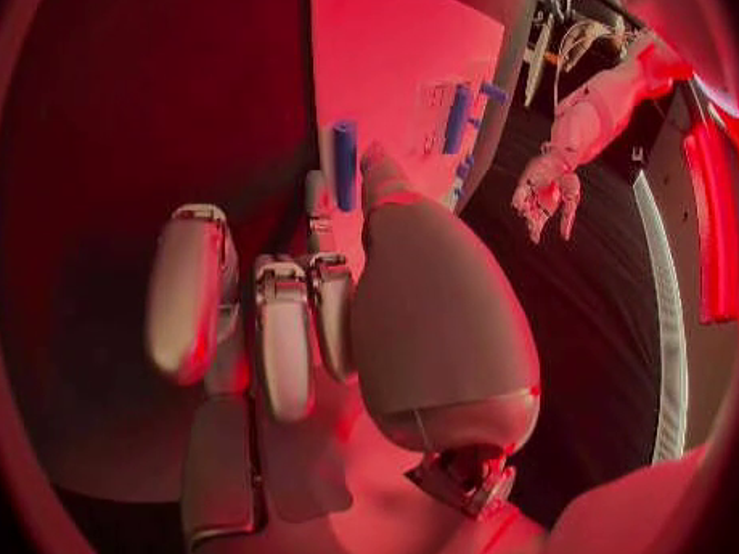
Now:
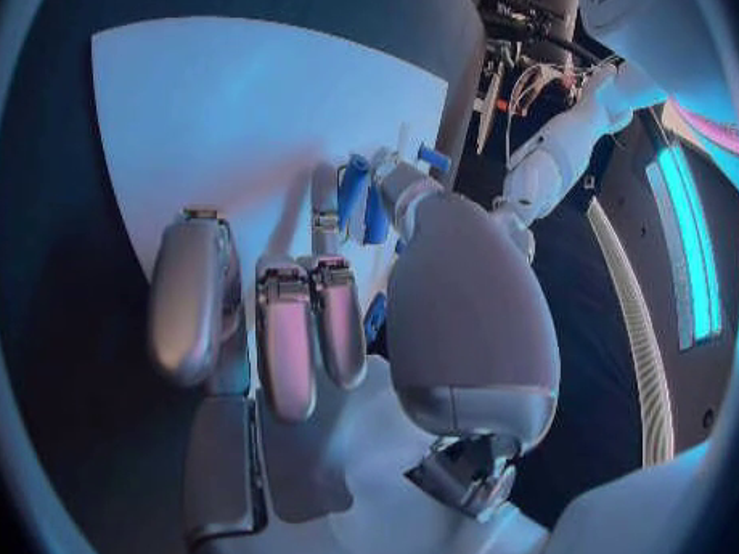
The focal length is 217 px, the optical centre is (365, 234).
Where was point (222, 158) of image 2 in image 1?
[378, 61]
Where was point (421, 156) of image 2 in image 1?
[483, 89]
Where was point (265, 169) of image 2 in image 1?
[397, 76]
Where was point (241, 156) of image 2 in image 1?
[387, 63]
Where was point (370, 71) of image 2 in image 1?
[454, 19]
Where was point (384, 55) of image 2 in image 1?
[463, 7]
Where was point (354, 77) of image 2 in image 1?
[446, 22]
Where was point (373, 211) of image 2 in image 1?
[454, 123]
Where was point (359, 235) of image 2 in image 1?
[442, 142]
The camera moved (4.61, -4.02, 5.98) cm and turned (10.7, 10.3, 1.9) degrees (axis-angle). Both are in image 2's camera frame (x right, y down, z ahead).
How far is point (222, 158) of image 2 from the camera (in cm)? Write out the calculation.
Same point in image 1: (378, 61)
Lens distortion: too large to triangulate
Estimated depth ≈ 8.3 cm
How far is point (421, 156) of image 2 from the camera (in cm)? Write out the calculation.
Same point in image 1: (483, 89)
Lens distortion: too large to triangulate
Estimated depth ≈ 26.1 cm
